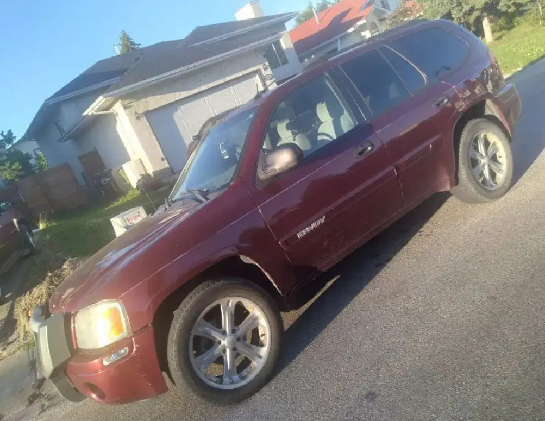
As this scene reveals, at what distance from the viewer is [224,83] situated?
1594 centimetres

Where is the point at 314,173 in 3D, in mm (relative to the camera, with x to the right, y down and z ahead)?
(330, -292, 3661)

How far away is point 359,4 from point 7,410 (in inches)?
1569

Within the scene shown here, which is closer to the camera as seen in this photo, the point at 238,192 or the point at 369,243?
the point at 238,192

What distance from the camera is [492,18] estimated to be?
2687cm

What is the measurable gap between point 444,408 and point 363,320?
3.76ft

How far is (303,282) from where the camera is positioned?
3590 mm

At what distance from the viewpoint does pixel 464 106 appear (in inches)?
180

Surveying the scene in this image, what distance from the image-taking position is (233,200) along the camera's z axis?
11.0 feet

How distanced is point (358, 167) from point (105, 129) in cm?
1642

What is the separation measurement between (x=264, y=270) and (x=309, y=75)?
6.01 ft

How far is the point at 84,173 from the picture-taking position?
21588 millimetres

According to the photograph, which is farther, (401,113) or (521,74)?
(521,74)

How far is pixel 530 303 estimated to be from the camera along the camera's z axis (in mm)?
3074

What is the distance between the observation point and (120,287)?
2.85 metres

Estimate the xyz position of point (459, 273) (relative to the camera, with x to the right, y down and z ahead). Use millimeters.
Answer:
(1496, 504, 3763)

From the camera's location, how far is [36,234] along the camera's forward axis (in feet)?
43.5

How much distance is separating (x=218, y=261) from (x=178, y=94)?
1282 cm

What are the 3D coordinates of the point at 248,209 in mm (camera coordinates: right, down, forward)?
(-171, -8, 3355)

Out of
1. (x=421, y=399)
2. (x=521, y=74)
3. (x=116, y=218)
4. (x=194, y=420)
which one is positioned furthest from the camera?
(x=521, y=74)

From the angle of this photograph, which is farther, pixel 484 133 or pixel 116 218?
pixel 116 218

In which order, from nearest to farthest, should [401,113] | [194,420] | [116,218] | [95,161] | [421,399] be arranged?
[421,399] < [194,420] < [401,113] < [116,218] < [95,161]

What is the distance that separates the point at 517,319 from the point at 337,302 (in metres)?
1.44
